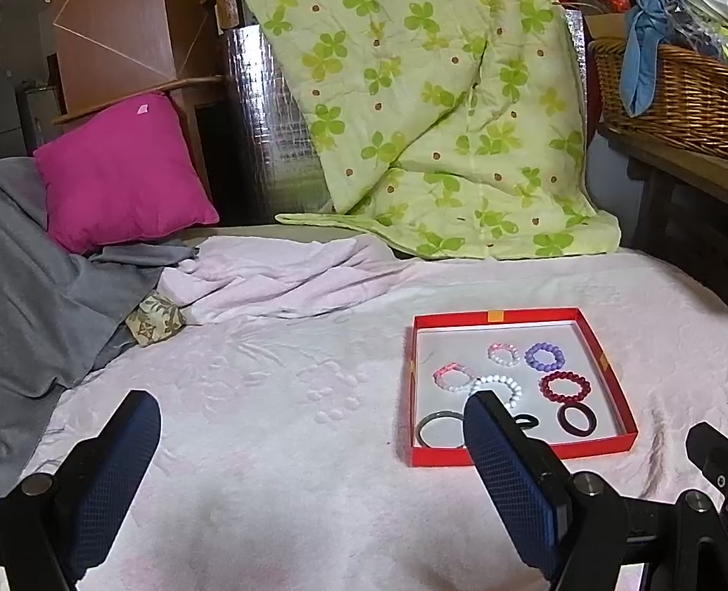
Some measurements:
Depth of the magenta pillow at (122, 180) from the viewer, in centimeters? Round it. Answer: 80 cm.
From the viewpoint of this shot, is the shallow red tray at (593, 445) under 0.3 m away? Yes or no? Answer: No.
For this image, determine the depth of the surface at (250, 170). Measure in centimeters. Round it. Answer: 121 cm.
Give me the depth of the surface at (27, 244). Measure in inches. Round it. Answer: 26 in.
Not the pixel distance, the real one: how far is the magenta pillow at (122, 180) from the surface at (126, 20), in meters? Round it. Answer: 0.45 m.
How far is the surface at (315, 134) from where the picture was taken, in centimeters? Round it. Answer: 108 cm.
